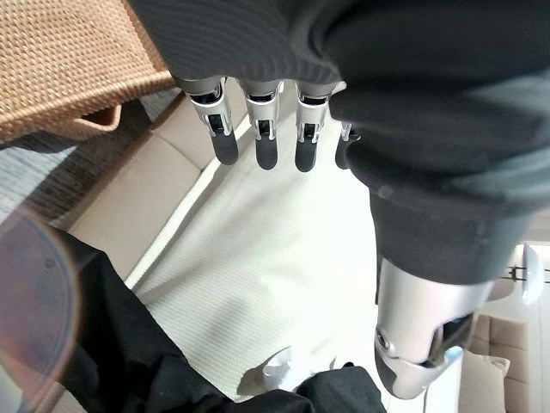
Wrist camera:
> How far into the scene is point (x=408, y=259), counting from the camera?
6.5 centimeters.
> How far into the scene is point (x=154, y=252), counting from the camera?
36.8 centimeters.
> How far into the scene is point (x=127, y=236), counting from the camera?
35.3 centimeters.
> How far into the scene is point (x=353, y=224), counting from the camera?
40.7 centimeters.
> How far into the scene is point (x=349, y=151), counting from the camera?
6.8 centimeters.
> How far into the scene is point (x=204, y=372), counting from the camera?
27.5 centimeters.
